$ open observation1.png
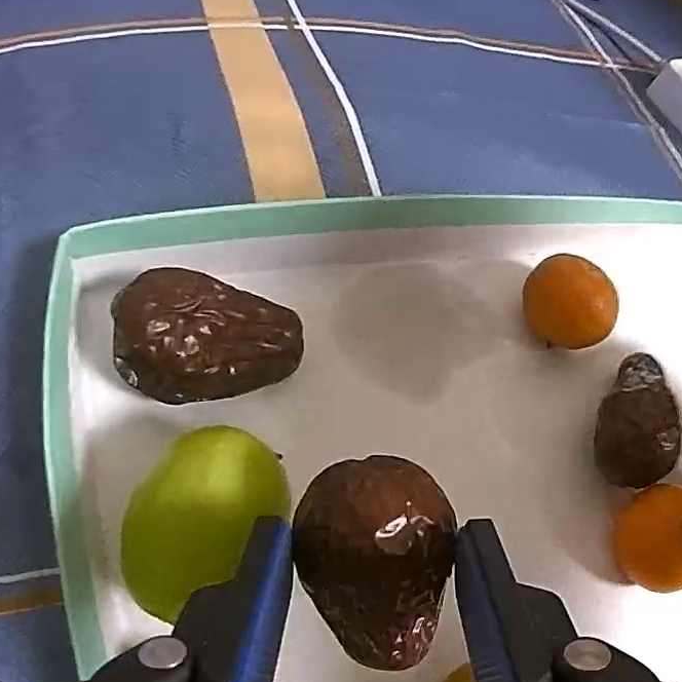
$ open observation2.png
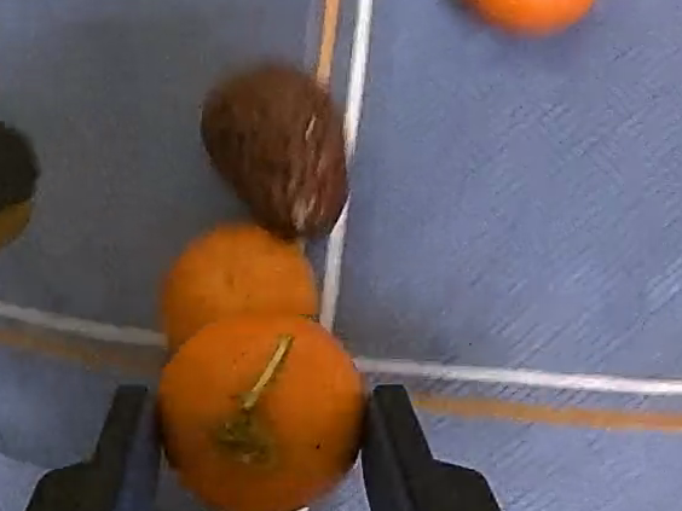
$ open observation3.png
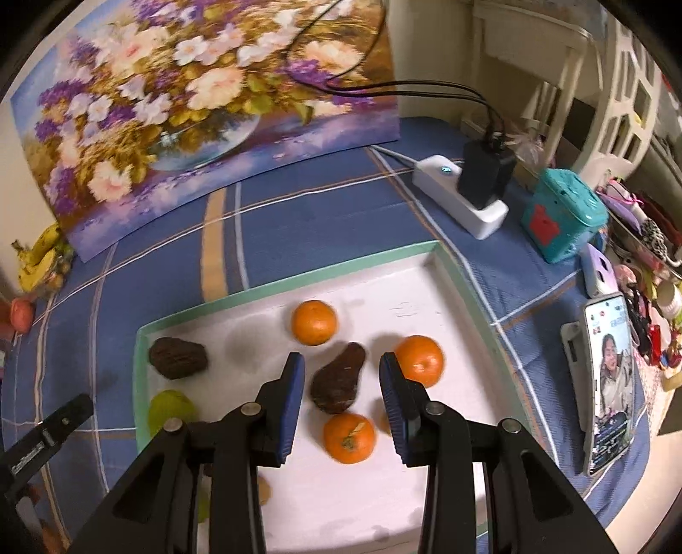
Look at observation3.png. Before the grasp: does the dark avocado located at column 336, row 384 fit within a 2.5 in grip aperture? Yes.
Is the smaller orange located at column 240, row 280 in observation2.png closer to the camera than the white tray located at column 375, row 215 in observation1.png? Yes.
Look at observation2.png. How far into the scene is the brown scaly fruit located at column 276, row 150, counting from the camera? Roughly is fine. Around 7 in.
